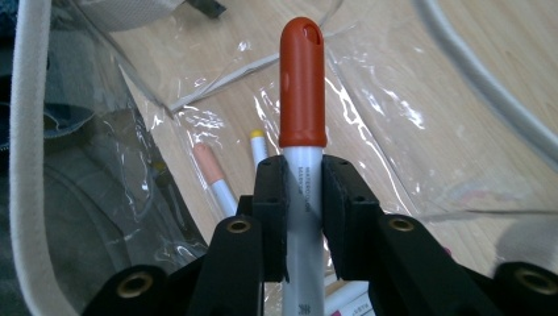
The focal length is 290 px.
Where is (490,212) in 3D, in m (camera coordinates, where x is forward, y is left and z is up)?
(0.306, -0.228, -0.059)

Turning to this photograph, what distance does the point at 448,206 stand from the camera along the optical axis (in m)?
0.306

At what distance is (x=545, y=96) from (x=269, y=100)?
326mm

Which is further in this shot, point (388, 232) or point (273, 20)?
point (273, 20)

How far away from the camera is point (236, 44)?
34.0 centimetres

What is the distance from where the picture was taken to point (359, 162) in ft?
1.028

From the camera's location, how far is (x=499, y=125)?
0.327 meters

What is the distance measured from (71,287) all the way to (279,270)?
0.260 metres

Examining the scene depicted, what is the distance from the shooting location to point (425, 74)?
1.109ft

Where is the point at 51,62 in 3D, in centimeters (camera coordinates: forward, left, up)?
(34.5, 27.6, 11.6)

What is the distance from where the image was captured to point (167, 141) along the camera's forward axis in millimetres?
311

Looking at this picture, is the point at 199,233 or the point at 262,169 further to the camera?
the point at 199,233

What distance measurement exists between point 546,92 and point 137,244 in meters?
0.500

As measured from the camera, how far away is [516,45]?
34.9 centimetres

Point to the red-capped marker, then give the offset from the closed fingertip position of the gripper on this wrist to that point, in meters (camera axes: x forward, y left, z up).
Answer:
[302,84], offset (0.001, -0.001, 0.035)

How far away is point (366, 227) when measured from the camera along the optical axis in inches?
3.05

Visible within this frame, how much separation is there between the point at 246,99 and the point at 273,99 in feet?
0.098

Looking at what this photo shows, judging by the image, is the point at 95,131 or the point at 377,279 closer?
the point at 377,279
